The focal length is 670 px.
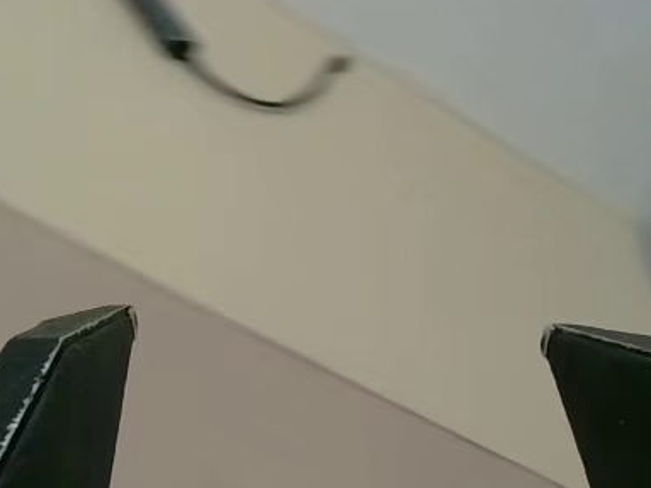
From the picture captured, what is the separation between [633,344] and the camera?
83 mm

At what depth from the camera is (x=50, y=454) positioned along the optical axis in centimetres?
6.5

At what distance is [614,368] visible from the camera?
3.30 inches

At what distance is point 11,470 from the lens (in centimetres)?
5.7

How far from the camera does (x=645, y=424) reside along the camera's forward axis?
0.076m
